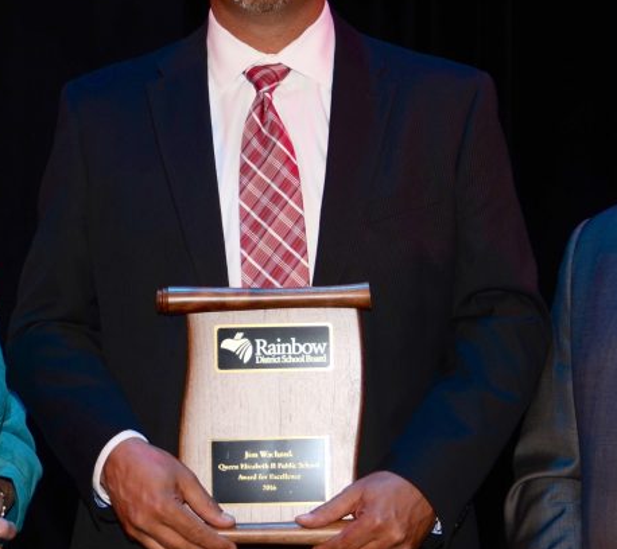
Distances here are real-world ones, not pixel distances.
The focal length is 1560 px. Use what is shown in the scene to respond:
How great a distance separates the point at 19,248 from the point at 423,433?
3.84m

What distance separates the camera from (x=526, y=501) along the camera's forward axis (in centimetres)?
247

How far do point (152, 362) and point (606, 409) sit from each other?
0.69 metres

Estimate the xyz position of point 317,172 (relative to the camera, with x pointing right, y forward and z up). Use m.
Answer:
(0.01, 2.42, 0.16)

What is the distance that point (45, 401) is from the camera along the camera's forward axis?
2.38m

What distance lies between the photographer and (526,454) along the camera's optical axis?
2494mm

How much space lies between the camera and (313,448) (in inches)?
87.8

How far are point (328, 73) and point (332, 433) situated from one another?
0.61 metres

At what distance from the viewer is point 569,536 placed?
2386 millimetres

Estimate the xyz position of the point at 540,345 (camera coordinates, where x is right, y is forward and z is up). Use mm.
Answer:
(361, 2421, -110)

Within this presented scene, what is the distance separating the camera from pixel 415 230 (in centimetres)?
238

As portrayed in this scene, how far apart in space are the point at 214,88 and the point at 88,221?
0.98ft

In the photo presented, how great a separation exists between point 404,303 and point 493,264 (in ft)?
0.51

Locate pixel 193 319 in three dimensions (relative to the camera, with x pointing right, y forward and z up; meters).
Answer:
(-0.17, 2.24, -0.07)

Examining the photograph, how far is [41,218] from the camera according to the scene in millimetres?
2515

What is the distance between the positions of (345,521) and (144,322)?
1.50 feet

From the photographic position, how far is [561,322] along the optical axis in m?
2.52

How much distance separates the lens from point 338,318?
7.28ft
